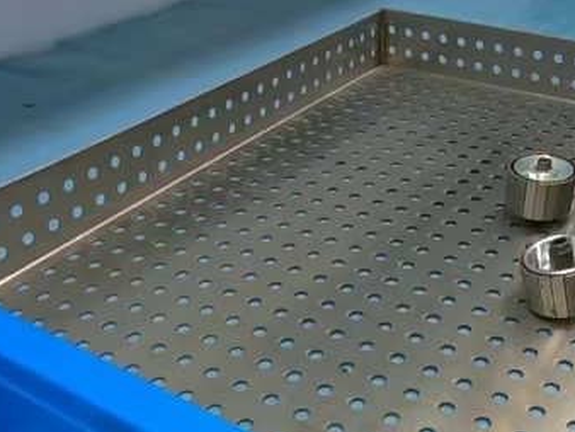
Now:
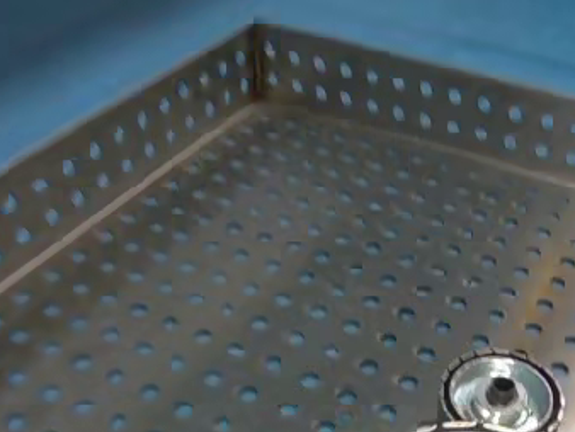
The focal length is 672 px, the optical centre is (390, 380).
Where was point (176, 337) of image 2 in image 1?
[332, 181]
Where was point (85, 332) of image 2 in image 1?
[275, 179]
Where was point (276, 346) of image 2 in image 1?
[396, 185]
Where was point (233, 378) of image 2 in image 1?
[371, 198]
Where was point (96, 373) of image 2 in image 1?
[285, 196]
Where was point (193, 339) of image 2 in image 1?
[342, 182]
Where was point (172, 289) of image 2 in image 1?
[326, 162]
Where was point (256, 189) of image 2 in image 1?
[373, 116]
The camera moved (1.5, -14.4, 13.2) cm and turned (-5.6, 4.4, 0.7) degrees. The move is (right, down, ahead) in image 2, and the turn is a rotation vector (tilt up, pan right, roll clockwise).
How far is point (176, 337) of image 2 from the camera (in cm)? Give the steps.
In image 1: (332, 181)
Lens distortion: small
Corrected for the turn = (332, 181) rotated by (5.6, -4.4, -0.7) degrees = (274, 106)
Disparity in y = 106 - 337 = -231 px
Pixels from centre = 106 - 380 = -274 px
Depth = (focal length * move down - pixels from centre * move ahead) / disparity = (672 * (-14.4) - (-274) * 13.2) / (-231) = (-9676.8 - (-3616.8)) / (-231) = -6060 / (-231) = 26.2 cm
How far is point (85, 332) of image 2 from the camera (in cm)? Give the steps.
In image 1: (275, 179)
Lens distortion: small
Corrected for the turn = (275, 179) rotated by (5.6, -4.4, -0.7) degrees = (213, 103)
Disparity in y = 103 - 332 = -229 px
Pixels from centre = 103 - 380 = -277 px
Depth = (focal length * move down - pixels from centre * move ahead) / disparity = (672 * (-14.4) - (-277) * 13.2) / (-229) = (-9676.8 - (-3656.4)) / (-229) = -6020.4 / (-229) = 26.3 cm
